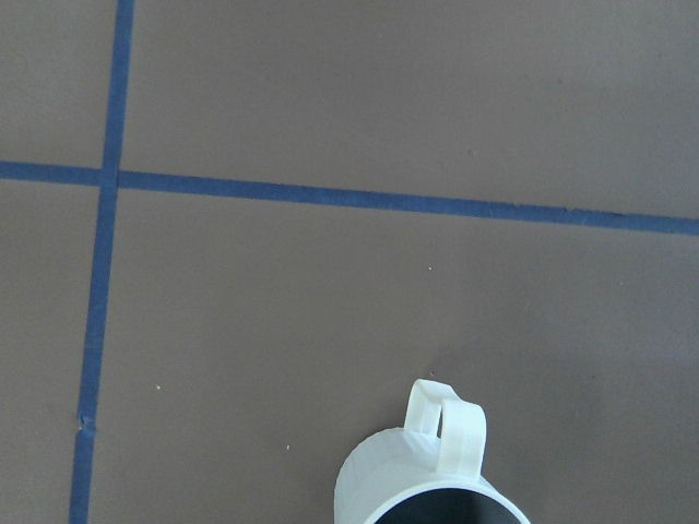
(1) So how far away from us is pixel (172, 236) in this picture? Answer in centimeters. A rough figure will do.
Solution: 28 centimeters, roughly.
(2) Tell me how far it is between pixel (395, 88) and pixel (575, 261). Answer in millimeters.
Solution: Just about 146 millimeters.
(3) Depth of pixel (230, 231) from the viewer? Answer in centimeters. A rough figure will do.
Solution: I'd estimate 29 centimeters.
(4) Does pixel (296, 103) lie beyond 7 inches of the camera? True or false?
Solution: True
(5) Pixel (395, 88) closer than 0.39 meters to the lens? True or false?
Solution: True
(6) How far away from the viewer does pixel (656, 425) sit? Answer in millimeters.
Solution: 295 millimeters or so.
